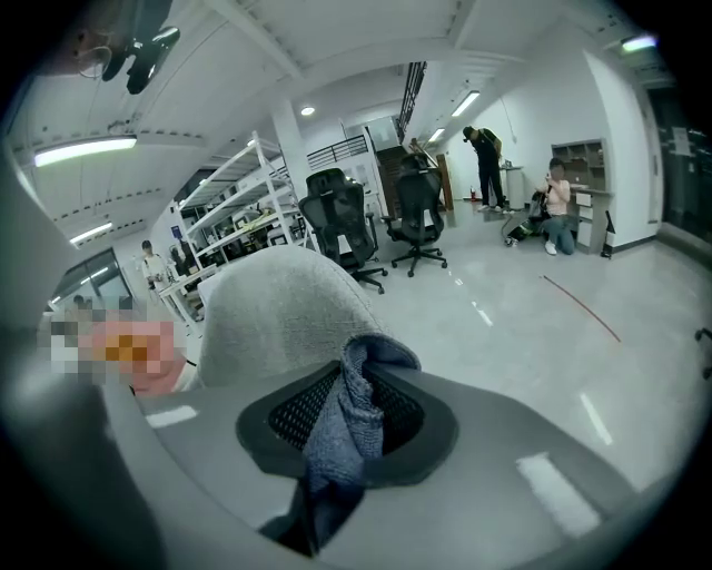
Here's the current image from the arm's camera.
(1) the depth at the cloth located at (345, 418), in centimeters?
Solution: Approximately 8.8 centimeters.
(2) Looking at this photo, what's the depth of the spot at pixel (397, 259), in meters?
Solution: The spot at pixel (397, 259) sits about 2.005 meters away.
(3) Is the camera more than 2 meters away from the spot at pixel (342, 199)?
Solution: no
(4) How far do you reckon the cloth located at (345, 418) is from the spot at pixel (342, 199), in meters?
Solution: approx 1.313 meters
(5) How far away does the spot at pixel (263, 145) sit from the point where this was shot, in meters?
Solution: Depth: 1.481 meters.
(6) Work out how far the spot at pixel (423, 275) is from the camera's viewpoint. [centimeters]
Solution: 163.5 centimeters, roughly.
